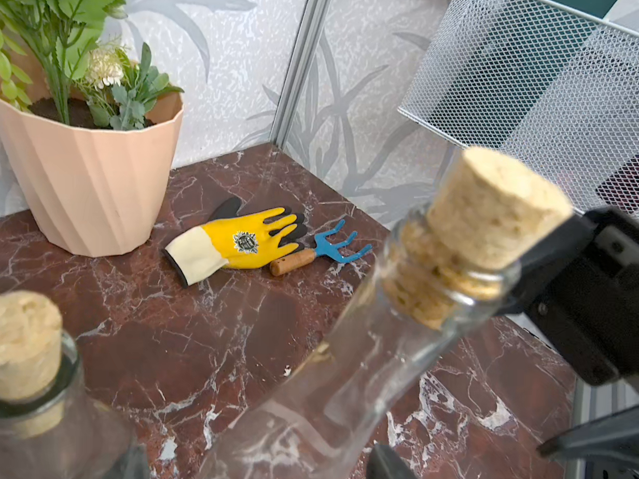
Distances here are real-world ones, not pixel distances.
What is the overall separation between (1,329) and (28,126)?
0.305 meters

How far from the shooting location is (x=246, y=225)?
54.2cm

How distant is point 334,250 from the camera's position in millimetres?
609

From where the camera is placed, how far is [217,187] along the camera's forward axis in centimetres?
62.7

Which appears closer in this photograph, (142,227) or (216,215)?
(142,227)

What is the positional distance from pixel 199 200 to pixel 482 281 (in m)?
0.555

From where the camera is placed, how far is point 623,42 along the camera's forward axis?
498mm

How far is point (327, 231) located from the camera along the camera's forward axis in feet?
2.170

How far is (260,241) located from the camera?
537mm

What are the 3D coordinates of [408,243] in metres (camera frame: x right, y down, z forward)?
(0.021, 0.001, 0.092)

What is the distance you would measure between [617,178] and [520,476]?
37.0 centimetres

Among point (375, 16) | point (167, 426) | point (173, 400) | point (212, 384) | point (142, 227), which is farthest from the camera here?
point (375, 16)

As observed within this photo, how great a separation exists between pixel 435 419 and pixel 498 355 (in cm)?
19.2

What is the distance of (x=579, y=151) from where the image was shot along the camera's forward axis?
1.769ft

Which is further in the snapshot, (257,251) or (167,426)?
(257,251)

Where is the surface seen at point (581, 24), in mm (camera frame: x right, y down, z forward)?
(309, -243, 511)

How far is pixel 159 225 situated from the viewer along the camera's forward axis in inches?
19.73
